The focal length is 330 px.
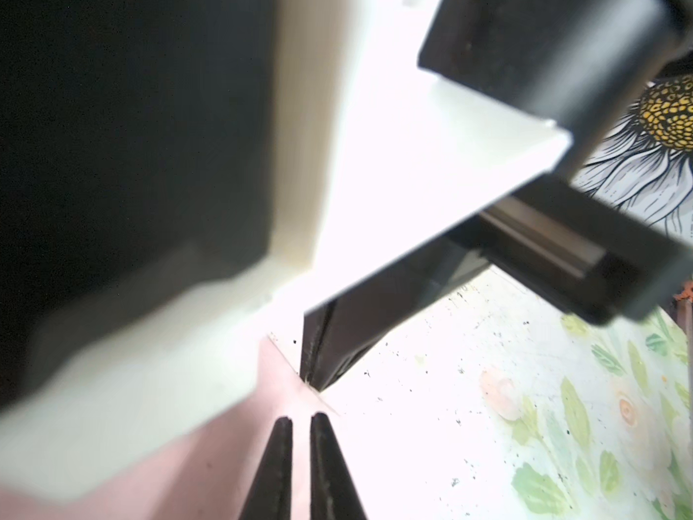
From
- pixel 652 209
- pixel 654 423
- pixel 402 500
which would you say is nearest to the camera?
pixel 402 500

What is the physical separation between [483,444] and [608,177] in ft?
1.40

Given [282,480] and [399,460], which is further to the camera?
[399,460]

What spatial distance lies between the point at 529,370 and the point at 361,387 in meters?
0.17

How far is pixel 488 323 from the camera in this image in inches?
12.13

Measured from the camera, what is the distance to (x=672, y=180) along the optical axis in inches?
18.61

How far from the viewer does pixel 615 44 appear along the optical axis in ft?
0.22

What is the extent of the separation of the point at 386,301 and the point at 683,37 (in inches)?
3.08

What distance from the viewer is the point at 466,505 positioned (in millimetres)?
230

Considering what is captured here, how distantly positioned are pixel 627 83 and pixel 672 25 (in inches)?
0.42

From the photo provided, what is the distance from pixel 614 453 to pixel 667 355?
0.19 meters

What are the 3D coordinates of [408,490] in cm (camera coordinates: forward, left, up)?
(21.3, -3.6, -13.1)

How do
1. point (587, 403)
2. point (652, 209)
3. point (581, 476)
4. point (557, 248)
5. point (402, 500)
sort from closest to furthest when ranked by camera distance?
point (557, 248) < point (402, 500) < point (581, 476) < point (587, 403) < point (652, 209)

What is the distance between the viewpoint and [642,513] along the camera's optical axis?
1.030ft

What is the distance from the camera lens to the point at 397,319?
0.09 m

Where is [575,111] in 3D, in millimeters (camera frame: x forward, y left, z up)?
(72, -45, 28)

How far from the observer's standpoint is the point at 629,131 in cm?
46.7

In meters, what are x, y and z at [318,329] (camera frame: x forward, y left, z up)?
(0.110, 0.010, -0.021)

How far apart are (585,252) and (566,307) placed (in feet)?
0.06

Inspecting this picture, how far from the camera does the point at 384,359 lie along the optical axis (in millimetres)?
239

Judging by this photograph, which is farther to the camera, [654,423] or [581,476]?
[654,423]

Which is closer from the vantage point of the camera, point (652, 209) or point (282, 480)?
point (282, 480)

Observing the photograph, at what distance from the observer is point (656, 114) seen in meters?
0.45
